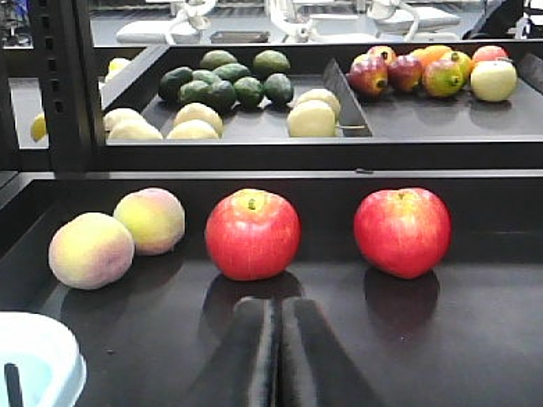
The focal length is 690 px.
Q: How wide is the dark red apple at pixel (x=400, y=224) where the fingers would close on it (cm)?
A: 9.6
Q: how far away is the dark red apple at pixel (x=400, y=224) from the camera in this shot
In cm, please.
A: 67.5
